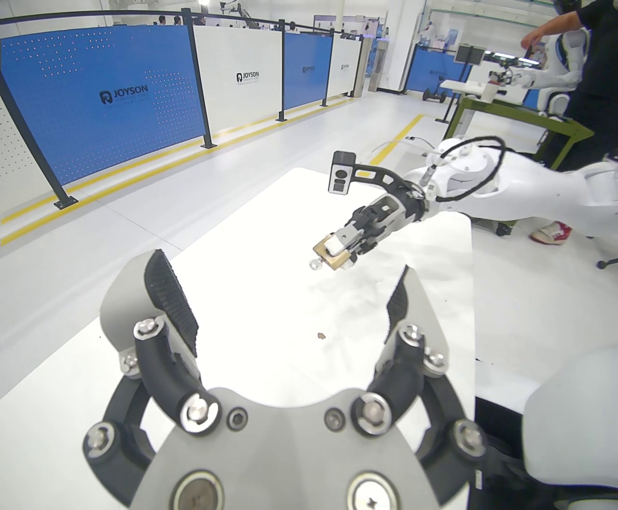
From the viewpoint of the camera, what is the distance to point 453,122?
1459 mm

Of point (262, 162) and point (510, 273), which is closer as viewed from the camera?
point (510, 273)

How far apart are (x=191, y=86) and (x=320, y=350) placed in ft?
8.54

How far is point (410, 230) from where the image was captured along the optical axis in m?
0.61

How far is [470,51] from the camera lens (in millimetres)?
3296

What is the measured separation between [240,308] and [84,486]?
0.29 meters

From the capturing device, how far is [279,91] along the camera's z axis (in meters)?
3.06

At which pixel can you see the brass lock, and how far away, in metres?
(333, 255), 0.313 metres

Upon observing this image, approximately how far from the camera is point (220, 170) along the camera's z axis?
7.019ft

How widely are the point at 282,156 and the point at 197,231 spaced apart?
4.658ft

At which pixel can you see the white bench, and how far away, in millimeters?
[242,233], 566 millimeters

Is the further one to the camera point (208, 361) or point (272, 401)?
point (208, 361)

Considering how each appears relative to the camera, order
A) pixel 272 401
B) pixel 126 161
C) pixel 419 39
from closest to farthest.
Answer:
pixel 272 401 < pixel 126 161 < pixel 419 39

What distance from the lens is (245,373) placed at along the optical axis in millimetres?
336

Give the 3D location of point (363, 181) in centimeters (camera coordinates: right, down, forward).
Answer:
(11.8, -12.7, 38.1)

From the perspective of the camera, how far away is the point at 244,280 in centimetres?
46.1

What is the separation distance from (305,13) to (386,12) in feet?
5.58

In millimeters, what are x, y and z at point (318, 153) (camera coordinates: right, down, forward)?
(297, -1193, 2618)

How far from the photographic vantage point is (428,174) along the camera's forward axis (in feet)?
1.04
